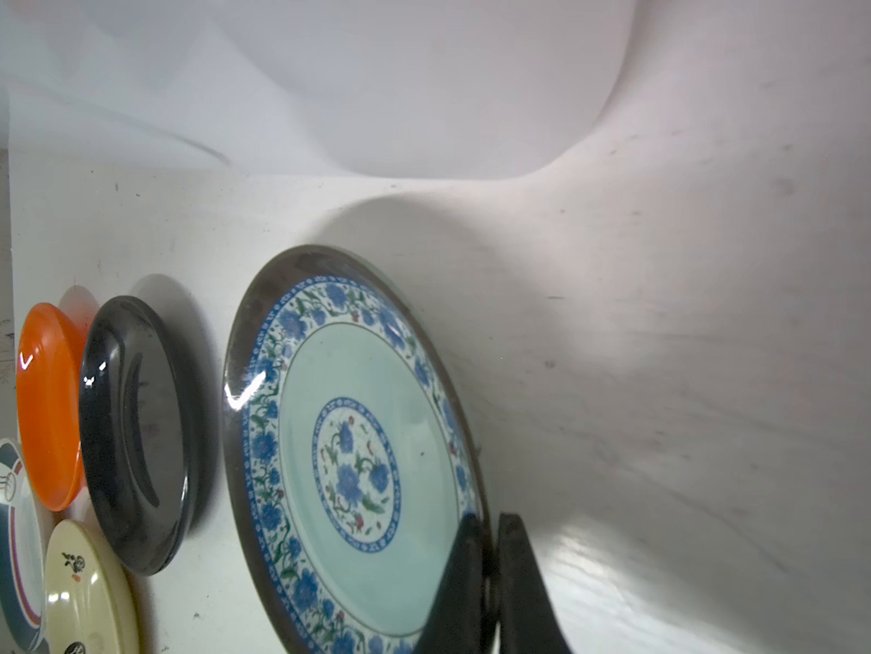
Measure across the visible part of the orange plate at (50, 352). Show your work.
Physical span ≈ 15.0 cm
Edges: (49, 509), (51, 304)
Apparent span = √((51 − 49)² + (509 − 304)²) = 205 px
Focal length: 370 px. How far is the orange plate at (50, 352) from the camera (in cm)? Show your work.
Distance = focal length × physical span / apparent span = 370 × 15.0 / 205 = 27.1 cm
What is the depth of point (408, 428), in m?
0.125
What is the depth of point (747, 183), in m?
0.084
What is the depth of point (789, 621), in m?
0.085
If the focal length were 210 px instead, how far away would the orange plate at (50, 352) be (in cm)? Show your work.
Distance = focal length × physical span / apparent span = 210 × 15.0 / 205 = 15.4 cm
